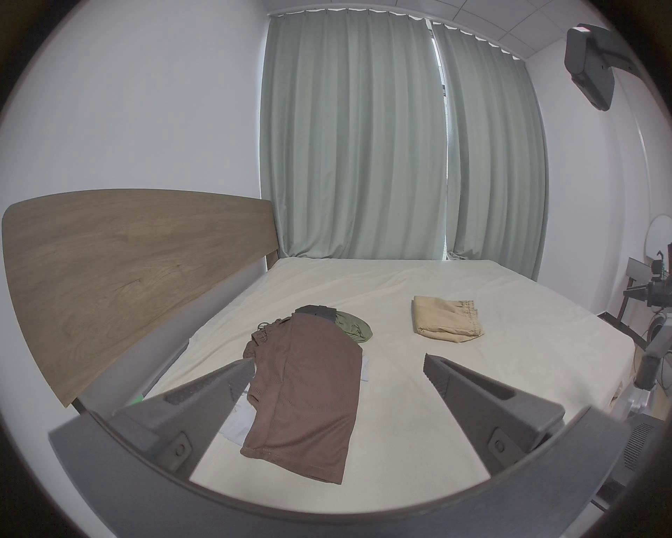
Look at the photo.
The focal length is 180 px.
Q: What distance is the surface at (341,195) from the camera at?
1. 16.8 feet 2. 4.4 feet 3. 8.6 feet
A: 2.
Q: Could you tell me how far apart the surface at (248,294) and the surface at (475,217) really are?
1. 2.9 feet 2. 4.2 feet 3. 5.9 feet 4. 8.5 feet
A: 3.
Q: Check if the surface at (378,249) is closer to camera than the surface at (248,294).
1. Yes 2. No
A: 2.
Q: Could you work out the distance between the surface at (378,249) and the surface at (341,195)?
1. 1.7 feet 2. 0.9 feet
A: 1.
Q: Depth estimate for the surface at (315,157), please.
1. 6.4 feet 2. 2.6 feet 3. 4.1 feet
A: 3.
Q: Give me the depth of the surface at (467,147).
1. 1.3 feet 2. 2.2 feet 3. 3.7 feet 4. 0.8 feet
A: 3.
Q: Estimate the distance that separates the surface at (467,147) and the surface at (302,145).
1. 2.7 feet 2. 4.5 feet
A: 2.
